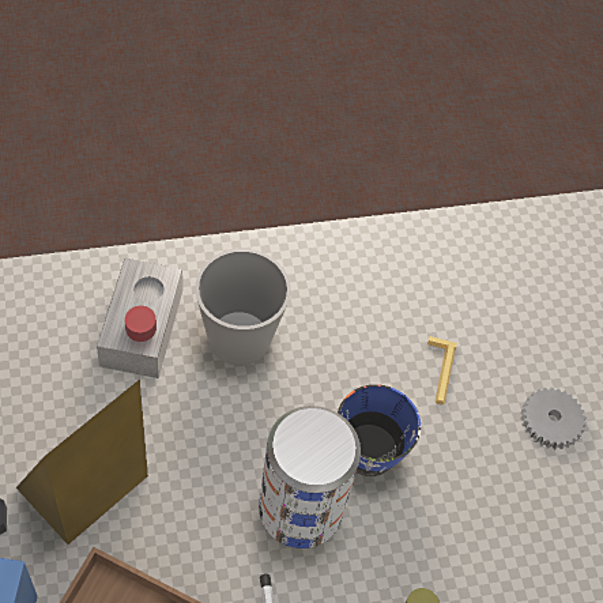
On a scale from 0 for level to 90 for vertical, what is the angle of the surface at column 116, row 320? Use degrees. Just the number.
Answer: 0
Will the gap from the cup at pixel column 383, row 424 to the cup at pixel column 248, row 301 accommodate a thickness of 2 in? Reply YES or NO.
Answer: YES.
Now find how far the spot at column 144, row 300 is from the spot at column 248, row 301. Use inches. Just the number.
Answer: 4
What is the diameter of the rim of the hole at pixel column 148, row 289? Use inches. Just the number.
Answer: 1
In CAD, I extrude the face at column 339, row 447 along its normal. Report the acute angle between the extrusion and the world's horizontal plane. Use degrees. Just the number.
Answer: 90
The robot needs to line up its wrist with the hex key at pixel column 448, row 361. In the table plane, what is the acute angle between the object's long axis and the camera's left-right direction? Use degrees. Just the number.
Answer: 76
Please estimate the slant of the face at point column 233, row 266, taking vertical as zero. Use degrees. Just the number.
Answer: 8
